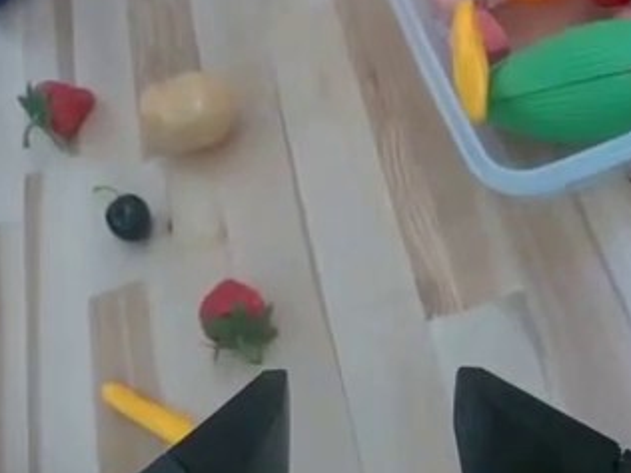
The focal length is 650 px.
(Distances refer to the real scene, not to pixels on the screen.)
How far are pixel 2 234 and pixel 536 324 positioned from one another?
0.321 meters

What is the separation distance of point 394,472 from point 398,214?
119mm

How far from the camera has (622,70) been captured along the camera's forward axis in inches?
9.99

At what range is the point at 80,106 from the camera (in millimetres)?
411

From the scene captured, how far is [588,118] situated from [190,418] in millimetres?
222

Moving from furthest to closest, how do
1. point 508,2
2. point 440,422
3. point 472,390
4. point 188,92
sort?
point 188,92 → point 508,2 → point 440,422 → point 472,390

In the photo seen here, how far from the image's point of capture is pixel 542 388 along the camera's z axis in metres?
0.260

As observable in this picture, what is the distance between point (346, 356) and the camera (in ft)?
0.968

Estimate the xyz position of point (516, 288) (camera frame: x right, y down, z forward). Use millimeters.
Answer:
(87, 23, 280)

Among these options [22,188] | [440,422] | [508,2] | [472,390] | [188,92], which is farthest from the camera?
[22,188]

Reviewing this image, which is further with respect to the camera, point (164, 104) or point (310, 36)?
point (310, 36)

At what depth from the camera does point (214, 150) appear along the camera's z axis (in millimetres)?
370

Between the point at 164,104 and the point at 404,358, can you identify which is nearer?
the point at 404,358

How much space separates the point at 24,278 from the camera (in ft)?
1.261

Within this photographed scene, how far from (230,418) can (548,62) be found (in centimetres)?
23.4

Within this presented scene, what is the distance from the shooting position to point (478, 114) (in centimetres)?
27.7

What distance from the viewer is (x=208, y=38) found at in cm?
40.7

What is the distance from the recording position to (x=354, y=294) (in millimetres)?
305

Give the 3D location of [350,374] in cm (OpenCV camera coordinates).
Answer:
(1.6, 6.3, 29.1)

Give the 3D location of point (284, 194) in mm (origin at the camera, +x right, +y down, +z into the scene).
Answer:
(-16, -21, 342)

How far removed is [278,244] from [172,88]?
0.103 meters

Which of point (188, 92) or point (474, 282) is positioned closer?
point (474, 282)

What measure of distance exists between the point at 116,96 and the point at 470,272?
10.03 inches
